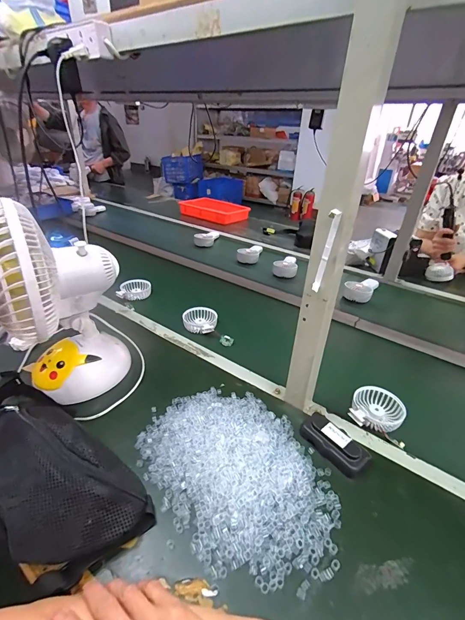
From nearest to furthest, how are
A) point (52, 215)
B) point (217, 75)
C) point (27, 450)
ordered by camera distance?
1. point (27, 450)
2. point (217, 75)
3. point (52, 215)

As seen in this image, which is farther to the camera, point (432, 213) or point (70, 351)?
point (432, 213)

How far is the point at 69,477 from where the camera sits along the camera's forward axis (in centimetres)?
37.5

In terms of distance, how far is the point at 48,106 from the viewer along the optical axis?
2132 mm

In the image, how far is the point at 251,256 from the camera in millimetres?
1202

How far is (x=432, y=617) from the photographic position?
1.074 feet

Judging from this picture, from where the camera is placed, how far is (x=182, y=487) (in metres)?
0.430

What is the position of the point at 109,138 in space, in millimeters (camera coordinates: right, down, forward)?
(-921, -1287, 2327)

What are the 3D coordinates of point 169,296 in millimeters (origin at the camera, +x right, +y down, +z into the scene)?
(-238, -52, 1169)

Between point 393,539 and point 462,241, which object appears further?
point 462,241

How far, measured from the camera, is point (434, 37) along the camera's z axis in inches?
31.97

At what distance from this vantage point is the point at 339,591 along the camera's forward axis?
344 mm

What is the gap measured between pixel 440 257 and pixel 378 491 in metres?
1.023

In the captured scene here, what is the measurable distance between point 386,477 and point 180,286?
90.0 cm

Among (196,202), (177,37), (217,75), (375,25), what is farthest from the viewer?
(196,202)

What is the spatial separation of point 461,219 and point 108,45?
133.3 cm

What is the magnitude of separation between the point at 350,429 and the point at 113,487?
1.264 feet

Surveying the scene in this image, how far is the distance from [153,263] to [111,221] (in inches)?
23.20

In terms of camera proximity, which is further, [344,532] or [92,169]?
[92,169]

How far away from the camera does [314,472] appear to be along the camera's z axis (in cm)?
45.3

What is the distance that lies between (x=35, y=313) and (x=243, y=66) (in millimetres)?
1508

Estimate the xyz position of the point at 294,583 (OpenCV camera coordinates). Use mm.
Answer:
(69, 308, 348)

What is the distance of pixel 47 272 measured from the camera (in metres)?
0.423
